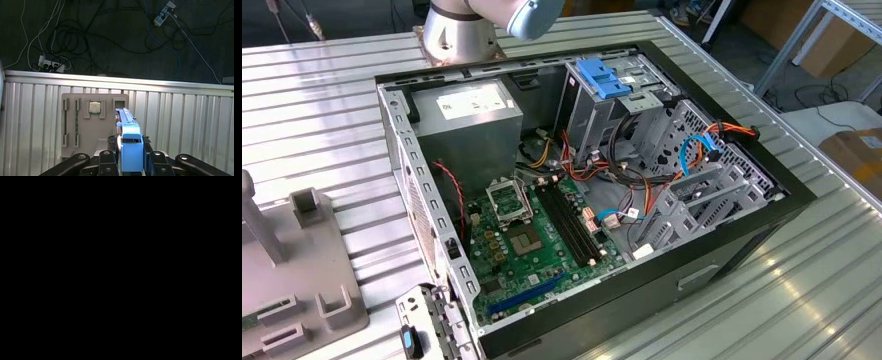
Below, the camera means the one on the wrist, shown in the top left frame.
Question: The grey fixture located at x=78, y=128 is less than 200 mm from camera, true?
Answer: No

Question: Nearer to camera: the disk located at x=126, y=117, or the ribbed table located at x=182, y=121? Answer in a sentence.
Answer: Of the disk located at x=126, y=117 and the ribbed table located at x=182, y=121, nearest the camera position is the disk.

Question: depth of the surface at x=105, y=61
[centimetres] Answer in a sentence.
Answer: The surface at x=105, y=61 is at a depth of 127.7 cm.

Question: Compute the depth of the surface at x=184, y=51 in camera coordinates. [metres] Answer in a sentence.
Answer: In camera coordinates, the surface at x=184, y=51 has a depth of 1.289 m.

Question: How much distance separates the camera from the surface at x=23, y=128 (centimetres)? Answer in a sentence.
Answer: From where the picture was taken, the surface at x=23, y=128 is about 45.2 cm away.

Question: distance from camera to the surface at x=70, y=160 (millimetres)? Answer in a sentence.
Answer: The camera sees the surface at x=70, y=160 at a depth of 99 mm.

